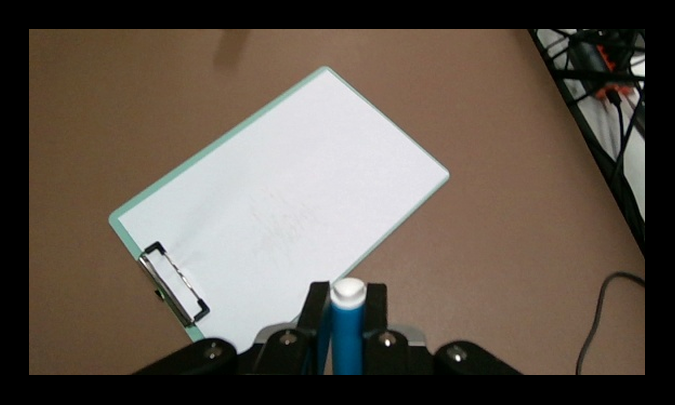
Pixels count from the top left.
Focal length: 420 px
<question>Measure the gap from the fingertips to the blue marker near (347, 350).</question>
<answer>1.7 cm</answer>
